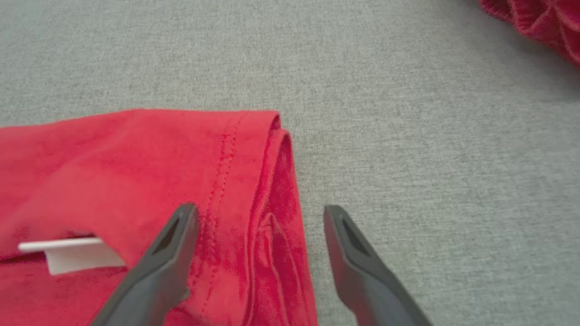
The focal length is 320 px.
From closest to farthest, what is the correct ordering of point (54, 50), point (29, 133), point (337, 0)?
1. point (29, 133)
2. point (54, 50)
3. point (337, 0)

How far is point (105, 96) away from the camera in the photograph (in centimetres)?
16.3

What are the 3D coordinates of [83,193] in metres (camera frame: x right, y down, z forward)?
(-0.076, 0.011, 0.108)

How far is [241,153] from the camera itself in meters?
0.120

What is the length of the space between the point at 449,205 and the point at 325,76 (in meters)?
0.089

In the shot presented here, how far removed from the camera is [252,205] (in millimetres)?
108

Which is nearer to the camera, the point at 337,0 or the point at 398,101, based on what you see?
the point at 398,101

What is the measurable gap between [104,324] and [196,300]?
0.038 meters

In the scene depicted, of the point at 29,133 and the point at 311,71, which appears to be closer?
the point at 29,133

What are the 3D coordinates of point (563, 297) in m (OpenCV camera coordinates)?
(0.098, 0.048, 0.118)

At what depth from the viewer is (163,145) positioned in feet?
0.409

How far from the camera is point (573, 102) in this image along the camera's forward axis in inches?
6.89

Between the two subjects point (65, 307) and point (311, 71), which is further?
point (311, 71)

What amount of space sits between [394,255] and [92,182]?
11.9 cm

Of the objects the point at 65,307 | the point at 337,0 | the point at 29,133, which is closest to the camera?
the point at 65,307

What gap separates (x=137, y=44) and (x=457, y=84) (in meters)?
0.184

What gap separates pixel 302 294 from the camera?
4.27 inches

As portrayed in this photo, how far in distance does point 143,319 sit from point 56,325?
68 millimetres

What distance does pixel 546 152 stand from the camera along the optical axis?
155mm

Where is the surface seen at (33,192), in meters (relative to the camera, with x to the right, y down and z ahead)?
(-0.106, 0.012, 0.118)

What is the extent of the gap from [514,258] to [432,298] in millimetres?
37

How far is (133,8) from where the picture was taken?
21.8 cm

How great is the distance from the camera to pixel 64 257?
10.1 centimetres
